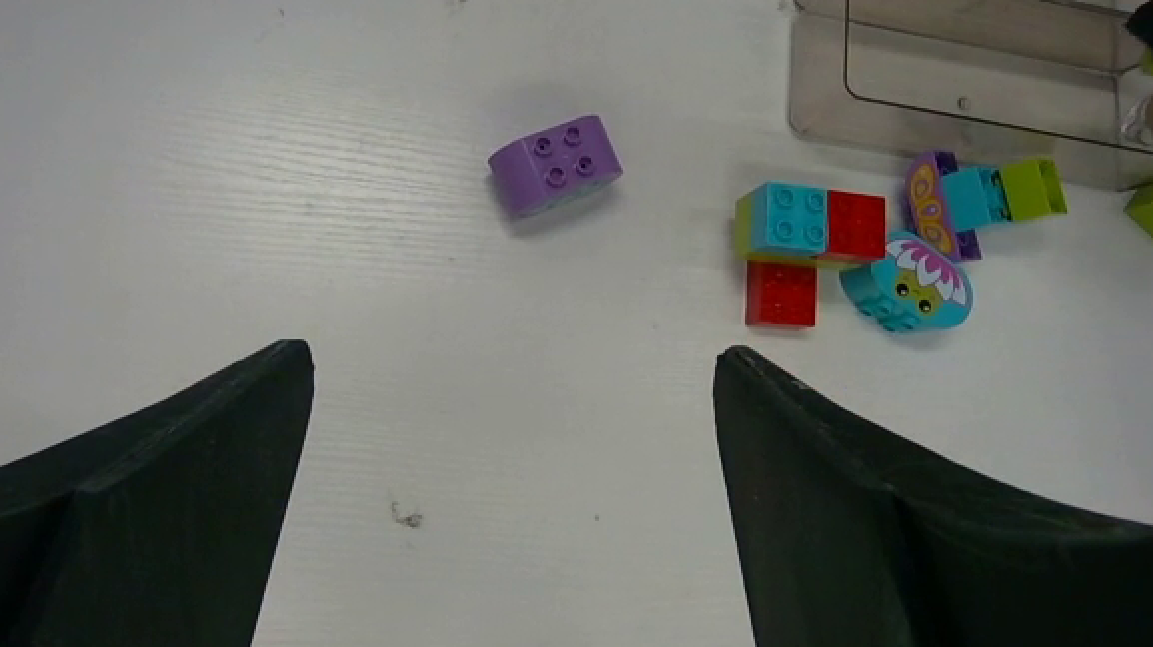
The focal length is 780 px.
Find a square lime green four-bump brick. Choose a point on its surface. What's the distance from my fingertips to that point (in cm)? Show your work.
Where the fingertips would meet: at (507, 361), depth ≈ 14.9 cm
Square lime green four-bump brick: at (1034, 188), depth ≈ 41.5 cm
Ahead = object depth - fingertip depth = 41.5 - 14.9 = 26.6 cm
Right of the fingertips ≈ 27.3 cm
Down from the fingertips ≈ -6.2 cm
Distance = √(ahead² + right² + down²) = √(26.6² + 27.3² + (-6.2)²) = 38.6 cm
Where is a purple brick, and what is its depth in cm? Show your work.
Location: (558, 164)
Opposite edges: (496, 186), (613, 145)
Size in pixels = √((613 - 496)² + (186 - 145)²) = 124 px
True size ≈ 6.1 cm
Distance from the camera = focal length · true size / size in pixels = 780 · 6.1 / 124 = 38.4 cm
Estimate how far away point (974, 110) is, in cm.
46.9
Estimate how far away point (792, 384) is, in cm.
11.9
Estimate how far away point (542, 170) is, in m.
0.376
